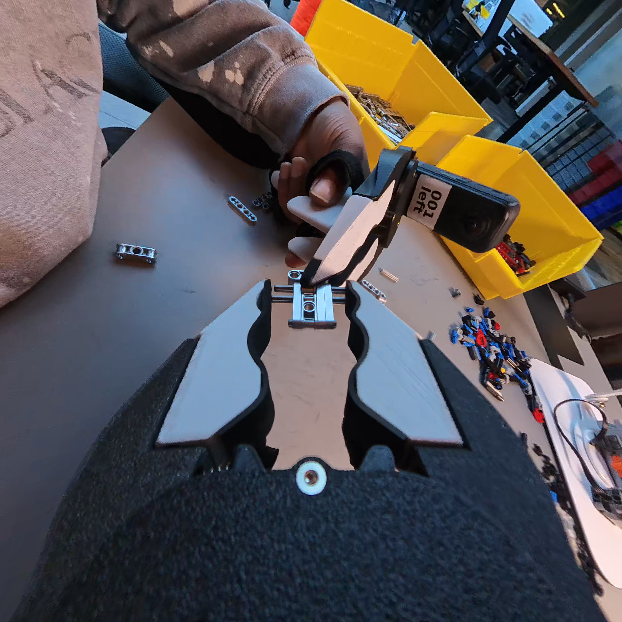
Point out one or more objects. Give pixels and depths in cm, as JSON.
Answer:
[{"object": "brown table", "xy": [101, 336], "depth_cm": 15.1}, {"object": "white plate", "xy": [555, 397], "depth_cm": 34.2}]

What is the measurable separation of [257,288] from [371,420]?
0.265 ft

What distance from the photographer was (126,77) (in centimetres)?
28.0

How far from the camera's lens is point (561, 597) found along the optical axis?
0.135 ft

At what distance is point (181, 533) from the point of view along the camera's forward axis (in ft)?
0.146

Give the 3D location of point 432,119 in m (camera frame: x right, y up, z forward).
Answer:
(0.151, 0.238, 0.324)

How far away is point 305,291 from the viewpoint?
5.57 inches

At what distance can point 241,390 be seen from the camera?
7.5cm

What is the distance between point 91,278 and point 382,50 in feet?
1.907

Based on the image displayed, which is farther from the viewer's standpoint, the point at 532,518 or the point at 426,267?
the point at 426,267

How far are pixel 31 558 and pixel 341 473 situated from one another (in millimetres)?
148

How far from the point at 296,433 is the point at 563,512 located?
0.940 feet

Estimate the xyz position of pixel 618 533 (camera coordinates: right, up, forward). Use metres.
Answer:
(0.327, -0.236, 0.277)

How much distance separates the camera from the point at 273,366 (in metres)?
0.190

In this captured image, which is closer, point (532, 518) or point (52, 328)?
point (532, 518)

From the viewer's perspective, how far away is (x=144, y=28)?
0.205 meters

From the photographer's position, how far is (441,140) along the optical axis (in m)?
0.407

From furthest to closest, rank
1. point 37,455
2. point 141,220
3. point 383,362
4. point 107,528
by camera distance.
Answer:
point 141,220 > point 37,455 > point 383,362 > point 107,528
